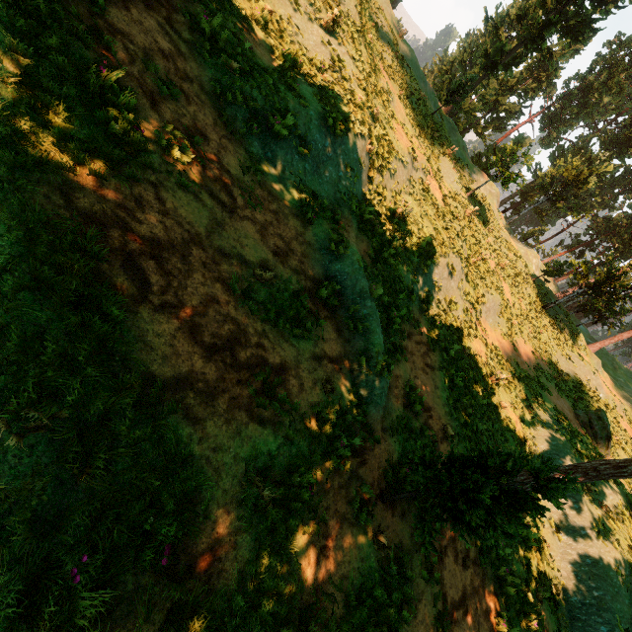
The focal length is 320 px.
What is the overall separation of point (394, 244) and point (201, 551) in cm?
1112

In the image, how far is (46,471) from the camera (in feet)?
9.09

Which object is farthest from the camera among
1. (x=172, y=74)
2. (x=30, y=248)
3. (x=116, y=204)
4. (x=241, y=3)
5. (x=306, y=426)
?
(x=241, y=3)

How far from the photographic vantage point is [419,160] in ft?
52.8

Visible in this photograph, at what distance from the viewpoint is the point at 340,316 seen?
8445 millimetres

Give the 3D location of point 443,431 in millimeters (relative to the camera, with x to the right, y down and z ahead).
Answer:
(4246, 3820, 10492)

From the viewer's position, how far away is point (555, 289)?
140 ft

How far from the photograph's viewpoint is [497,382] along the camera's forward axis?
48.8 ft

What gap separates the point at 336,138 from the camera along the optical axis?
9.73m

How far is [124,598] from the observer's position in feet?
10.1

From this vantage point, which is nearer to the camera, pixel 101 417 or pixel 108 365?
pixel 101 417

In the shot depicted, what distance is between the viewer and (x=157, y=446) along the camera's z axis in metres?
3.76

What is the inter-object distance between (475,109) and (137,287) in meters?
53.4

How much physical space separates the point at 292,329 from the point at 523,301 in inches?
1054

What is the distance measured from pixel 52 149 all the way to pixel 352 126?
8.45 meters

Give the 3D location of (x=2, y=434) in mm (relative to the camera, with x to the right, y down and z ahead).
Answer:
(-2527, 959, 2547)

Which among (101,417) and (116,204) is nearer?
(101,417)

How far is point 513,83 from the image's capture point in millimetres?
43969

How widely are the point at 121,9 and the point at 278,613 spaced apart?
10.5m

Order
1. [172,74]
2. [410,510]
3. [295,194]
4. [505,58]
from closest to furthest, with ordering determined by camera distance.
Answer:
[172,74], [410,510], [295,194], [505,58]

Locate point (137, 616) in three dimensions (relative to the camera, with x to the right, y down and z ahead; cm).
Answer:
(-175, 295, 310)

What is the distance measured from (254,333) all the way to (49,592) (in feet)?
12.8

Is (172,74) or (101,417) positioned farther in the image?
(172,74)
